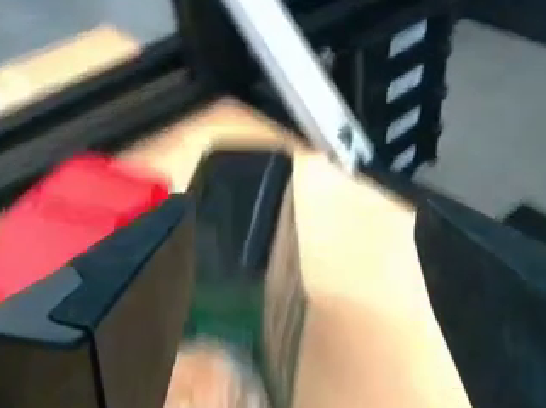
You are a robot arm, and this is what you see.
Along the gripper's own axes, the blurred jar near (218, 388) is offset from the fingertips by 2.0 cm to the left, 6.6 cm down and 2.4 cm forward.
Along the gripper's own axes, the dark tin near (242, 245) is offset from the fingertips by 1.4 cm to the left, 2.9 cm down and 3.9 cm forward.
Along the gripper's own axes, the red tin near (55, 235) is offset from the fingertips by 7.3 cm to the left, 3.5 cm down and 5.4 cm forward.
